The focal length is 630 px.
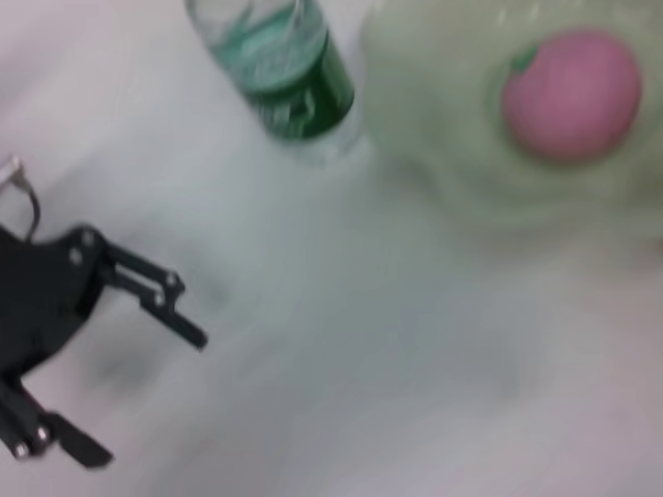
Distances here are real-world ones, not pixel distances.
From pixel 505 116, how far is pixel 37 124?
33.5 cm

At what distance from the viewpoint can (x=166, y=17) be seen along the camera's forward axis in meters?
0.471

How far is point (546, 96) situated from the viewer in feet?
0.970

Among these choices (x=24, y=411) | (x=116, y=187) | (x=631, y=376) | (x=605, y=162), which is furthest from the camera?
(x=116, y=187)

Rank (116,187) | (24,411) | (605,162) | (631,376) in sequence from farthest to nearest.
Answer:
(116,187) → (605,162) → (631,376) → (24,411)

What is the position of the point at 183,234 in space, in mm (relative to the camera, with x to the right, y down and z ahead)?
(-95, -10, 387)

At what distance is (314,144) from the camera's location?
35.8 cm

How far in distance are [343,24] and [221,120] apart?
104mm

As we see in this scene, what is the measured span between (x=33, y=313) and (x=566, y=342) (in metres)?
0.236

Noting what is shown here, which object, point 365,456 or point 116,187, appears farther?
point 116,187

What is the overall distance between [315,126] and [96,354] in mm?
183

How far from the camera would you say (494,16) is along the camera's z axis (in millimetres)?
372

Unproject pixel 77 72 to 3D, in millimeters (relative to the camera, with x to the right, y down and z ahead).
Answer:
(-195, -133, 473)

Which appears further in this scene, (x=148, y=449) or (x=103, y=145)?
(x=103, y=145)

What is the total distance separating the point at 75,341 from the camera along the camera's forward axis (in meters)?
0.376

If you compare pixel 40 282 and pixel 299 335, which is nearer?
pixel 40 282

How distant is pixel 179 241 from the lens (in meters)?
0.385

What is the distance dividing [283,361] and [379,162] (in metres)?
0.129

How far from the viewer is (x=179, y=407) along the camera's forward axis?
341mm

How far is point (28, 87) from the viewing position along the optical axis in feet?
1.578

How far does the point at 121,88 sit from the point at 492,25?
0.851 feet

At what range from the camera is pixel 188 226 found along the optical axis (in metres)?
0.388

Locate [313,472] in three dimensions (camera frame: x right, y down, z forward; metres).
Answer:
(-0.012, 0.108, 0.307)
